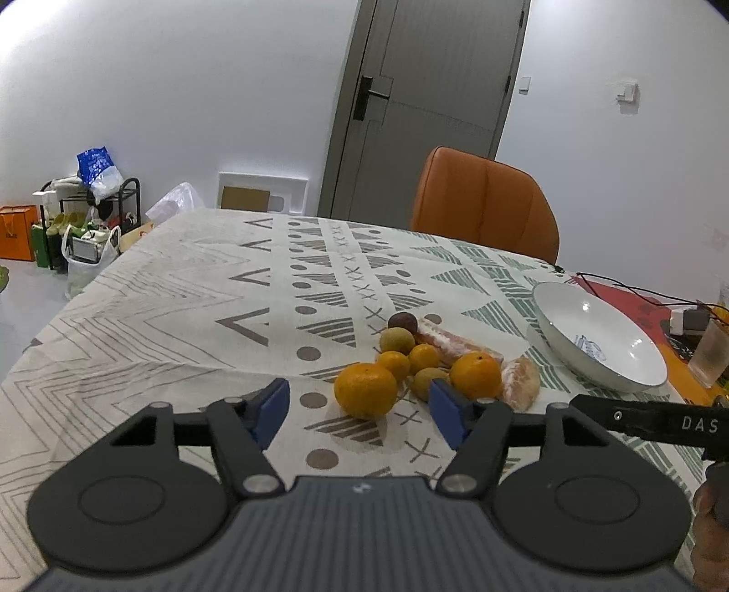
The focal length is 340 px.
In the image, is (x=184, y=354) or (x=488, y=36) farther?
(x=488, y=36)

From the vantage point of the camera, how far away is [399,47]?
4.276ft

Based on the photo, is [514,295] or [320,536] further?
[514,295]

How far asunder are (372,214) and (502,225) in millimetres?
984

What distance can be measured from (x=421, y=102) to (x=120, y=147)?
1.575 meters

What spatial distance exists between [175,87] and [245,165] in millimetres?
580

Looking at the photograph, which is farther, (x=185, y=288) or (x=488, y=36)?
(x=488, y=36)

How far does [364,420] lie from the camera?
213mm

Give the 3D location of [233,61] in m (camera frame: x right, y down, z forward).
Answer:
(-0.605, -1.159, 1.226)

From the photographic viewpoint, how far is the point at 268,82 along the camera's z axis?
1320mm

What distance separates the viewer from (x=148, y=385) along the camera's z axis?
19.0cm

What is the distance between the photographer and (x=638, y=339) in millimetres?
342

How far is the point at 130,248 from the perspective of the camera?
0.343 m

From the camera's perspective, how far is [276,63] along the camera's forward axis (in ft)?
4.188

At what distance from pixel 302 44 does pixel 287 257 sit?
1.464 meters

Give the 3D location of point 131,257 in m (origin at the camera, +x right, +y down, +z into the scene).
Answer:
(-0.263, -0.056, 0.325)

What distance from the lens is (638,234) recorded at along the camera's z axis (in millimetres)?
806
